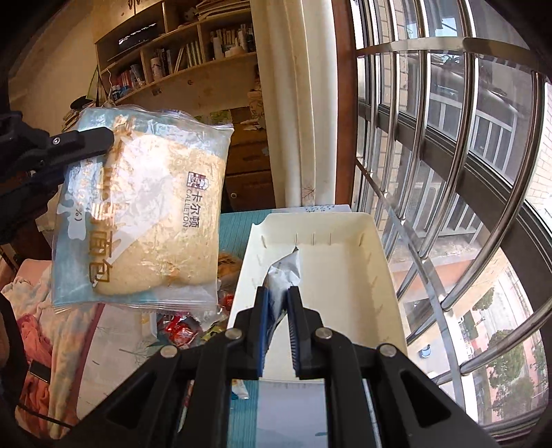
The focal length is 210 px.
**Camera distance of the white tray at [383, 275]? No need to be exact. Spell it out.**
thirty-two centimetres

**Of the surface at [177, 101] and the surface at [201, 328], which sits deeper in the scene?**
the surface at [177, 101]

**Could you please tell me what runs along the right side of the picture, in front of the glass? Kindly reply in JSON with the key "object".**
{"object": "metal window bars"}

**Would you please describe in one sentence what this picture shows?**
Black gripper arms reach into a room where one holds up a clear plastic package with beige contents, near a table with an off-white bin and assorted small packets, with wooden shelves, a pale curtain and a barred window behind.

**Depth of the surface at [322, 340] from the viewer? No need to be exact. Spell it out.**
seven centimetres

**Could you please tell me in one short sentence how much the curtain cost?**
I'm sorry, but the curtain's price can't be told from the photo.

**At what distance from the camera does the surface at [367, 141] appear? No need to be exact. Spell it out.**
sixty-three centimetres

